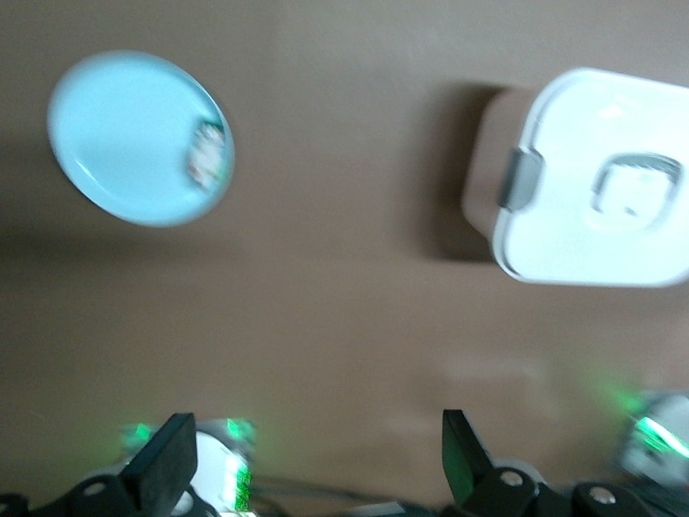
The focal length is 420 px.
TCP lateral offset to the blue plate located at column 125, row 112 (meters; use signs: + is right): -0.241
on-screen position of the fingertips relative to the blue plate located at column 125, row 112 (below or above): below
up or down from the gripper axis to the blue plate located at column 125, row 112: up
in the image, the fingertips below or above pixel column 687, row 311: below
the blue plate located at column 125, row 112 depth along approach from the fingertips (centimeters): 32.0
